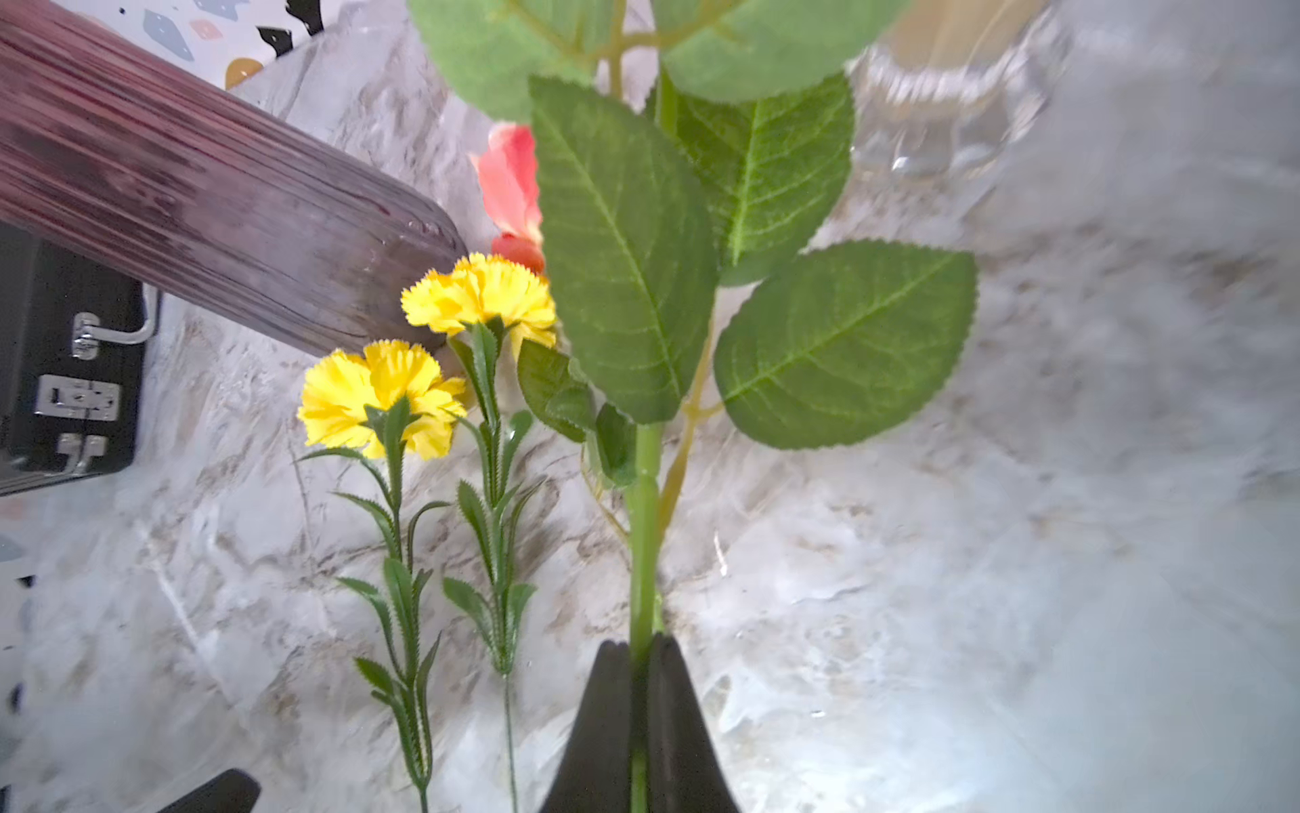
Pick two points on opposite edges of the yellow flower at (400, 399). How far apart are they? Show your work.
Actual span ≈ 7.3 cm
Opposite edges: (302, 397), (457, 401)
Span in the image = √((457 − 302)² + (401 − 397)²) = 155 px
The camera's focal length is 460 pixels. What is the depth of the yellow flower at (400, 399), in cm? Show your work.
Depth = focal length × actual span / span in the image = 460 × 7.3 / 155 = 21.7 cm
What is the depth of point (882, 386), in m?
0.08
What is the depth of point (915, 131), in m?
0.19
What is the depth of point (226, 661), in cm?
30.5
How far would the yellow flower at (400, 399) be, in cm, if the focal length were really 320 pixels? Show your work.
Depth = focal length × actual span / span in the image = 320 × 7.3 / 155 = 15.1 cm
